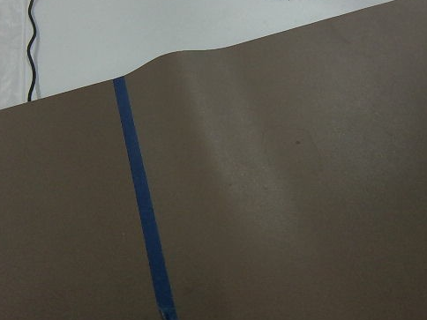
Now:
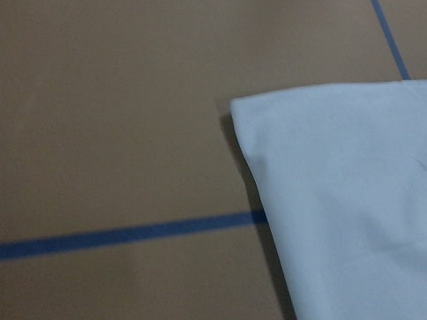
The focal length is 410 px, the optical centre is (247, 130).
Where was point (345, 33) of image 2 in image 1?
out of view
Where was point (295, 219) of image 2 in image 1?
out of view
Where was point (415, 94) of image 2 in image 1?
out of view
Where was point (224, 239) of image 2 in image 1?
out of view
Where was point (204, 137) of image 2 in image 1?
out of view
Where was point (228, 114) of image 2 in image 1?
out of view
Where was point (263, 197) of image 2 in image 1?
out of view
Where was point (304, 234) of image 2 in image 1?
out of view
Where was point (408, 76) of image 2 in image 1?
out of view
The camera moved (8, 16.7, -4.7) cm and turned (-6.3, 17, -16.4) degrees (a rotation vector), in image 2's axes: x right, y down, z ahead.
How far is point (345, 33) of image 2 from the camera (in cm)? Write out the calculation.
In image 1: out of view, so can't triangulate
Depth ~ 39.9 cm
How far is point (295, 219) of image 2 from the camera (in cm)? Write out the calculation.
In image 1: out of view, so can't triangulate
Depth ~ 29.3 cm
